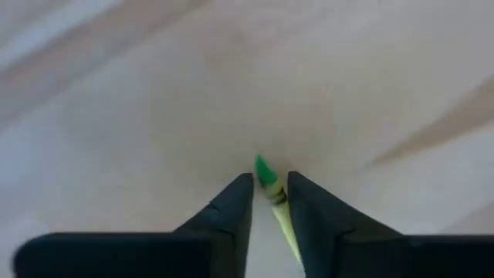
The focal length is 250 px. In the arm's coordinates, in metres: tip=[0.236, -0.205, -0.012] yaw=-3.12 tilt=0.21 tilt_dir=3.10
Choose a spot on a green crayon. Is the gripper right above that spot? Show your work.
Green crayon: pixel (268, 179)
Going straight down, the gripper lands at: (271, 184)
Gap right in the image ≈ -0.003 m
Gap up in the image ≈ 0.007 m
Image right, in the arm's axes = (cos(yaw), sin(yaw)) = (cos(-3.12), sin(-3.12)) = (-1.000, -0.022)
Image up, in the arm's axes = (-sin(yaw), cos(yaw)) = (0.022, -1.000)
Move = gap right · image right + gap up · image up = -0.003 · (-1.000, -0.022) + 0.007 · (0.022, -1.000) = (0.003, -0.007) m
New position = tip + move = (0.236, -0.205) + (0.003, -0.007) = (0.239, -0.212) m
Distance to move = √(0.003² + (-0.007)²) = 0.008 m
Lined up (within 0.02 m)? 0.008 < 0.02, so yes
